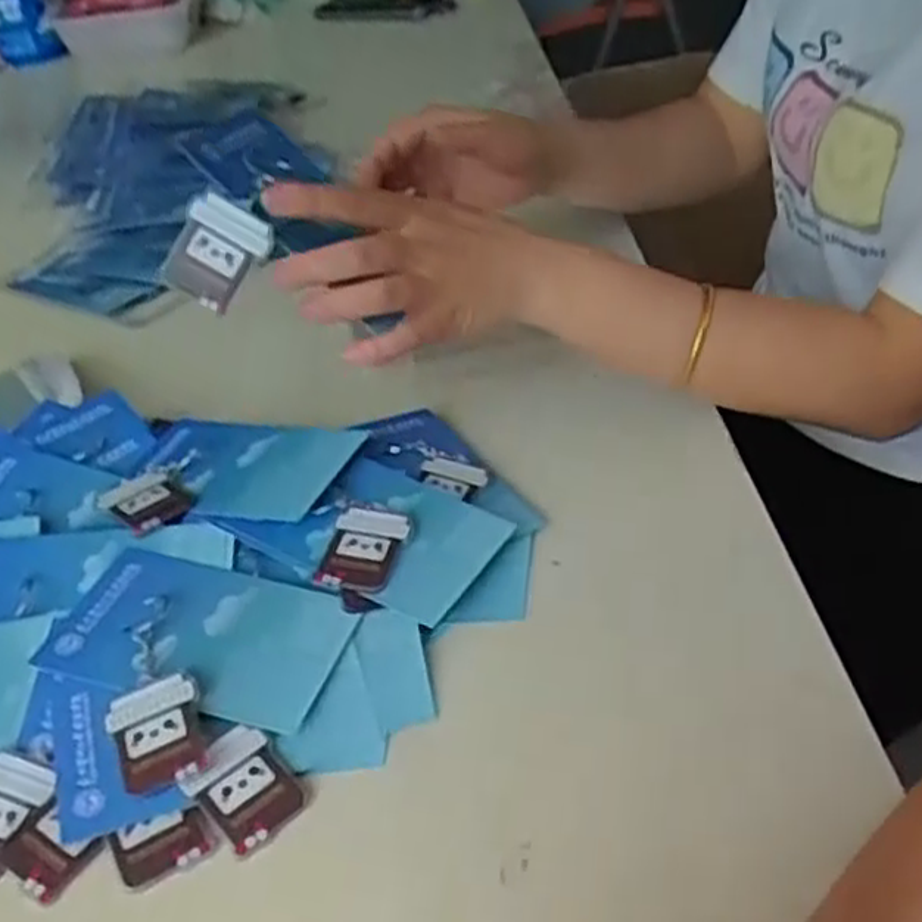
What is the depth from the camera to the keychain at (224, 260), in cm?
50.7
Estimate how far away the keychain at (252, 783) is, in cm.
43.7
